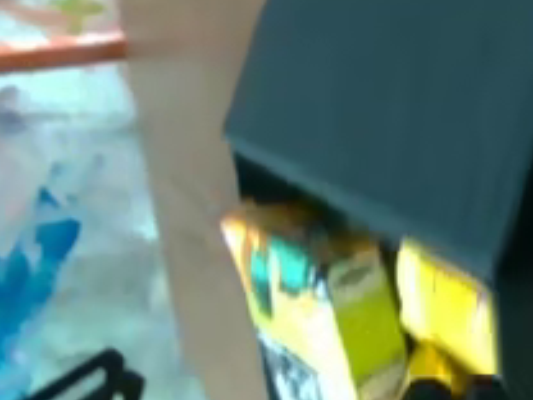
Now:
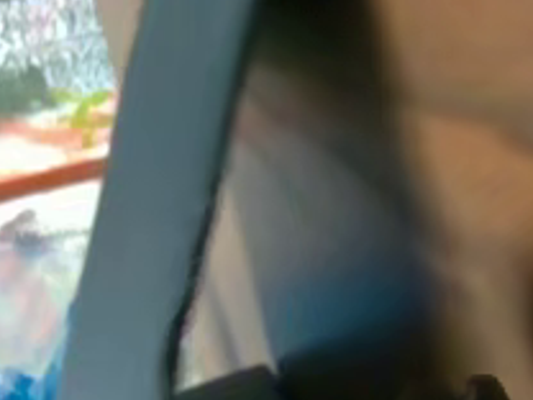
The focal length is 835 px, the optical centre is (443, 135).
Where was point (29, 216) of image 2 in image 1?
[10, 93]
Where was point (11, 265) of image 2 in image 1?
out of view
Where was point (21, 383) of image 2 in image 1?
out of view
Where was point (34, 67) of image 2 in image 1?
out of view
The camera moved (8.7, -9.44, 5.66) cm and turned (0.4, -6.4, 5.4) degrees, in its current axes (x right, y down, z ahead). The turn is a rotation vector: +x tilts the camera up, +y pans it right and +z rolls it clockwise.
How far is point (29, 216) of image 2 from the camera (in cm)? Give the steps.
Same point in image 1: (10, 93)
Lens distortion: small
Corrected for the turn = (10, 93) rotated by (-0.4, 6.4, -5.4) degrees = (121, 135)
Shift in x = 121 - 29 = 92 px
Pixels from centre = 121 - 443 = -322 px
Depth = (focal length · move right - pixels from centre · move ahead) / shift = (835 · 8.7 - (-322) · 5.66) / 92 = (7264.5 - (-1822.52)) / 92 = 9087.02 / 92 = 98.8 cm
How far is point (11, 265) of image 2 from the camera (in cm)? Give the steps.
Same point in image 1: out of view, so can't triangulate
Estimated depth ≈ 97.8 cm
